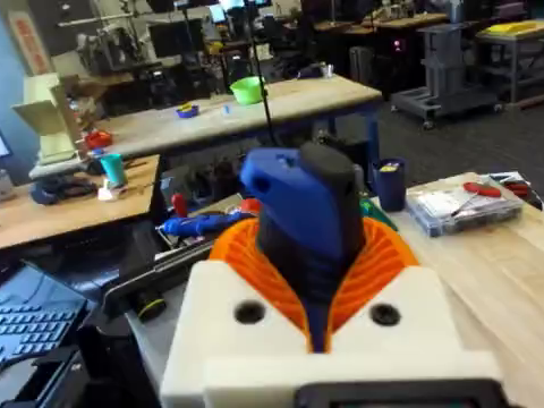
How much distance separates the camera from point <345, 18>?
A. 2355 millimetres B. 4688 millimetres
B
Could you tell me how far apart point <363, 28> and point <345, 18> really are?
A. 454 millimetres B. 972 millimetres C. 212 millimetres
A
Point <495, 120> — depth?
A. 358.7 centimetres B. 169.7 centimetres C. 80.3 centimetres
A
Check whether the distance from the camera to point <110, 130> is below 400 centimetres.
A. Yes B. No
A
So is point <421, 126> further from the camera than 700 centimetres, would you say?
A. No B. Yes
A
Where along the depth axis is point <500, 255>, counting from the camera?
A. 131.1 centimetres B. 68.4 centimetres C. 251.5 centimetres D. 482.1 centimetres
B
